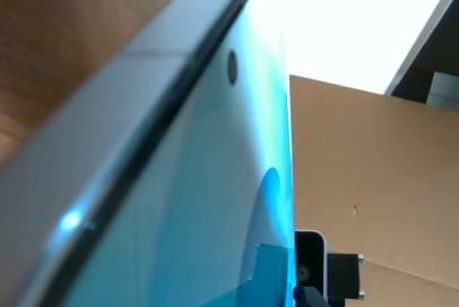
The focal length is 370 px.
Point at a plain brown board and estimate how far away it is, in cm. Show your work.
Pixel: (423, 179)
Endpoints: (393, 267), (427, 106)
Size in the image = √((427 - 393)² + (267 - 106)²) = 165 px
Physical size ≈ 40.9 cm
Distance = focal length × physical size / size in the image = 370 × 40.9 / 165 = 91.7 cm
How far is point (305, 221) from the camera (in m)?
0.952
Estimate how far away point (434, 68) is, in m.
0.891
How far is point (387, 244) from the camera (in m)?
0.905
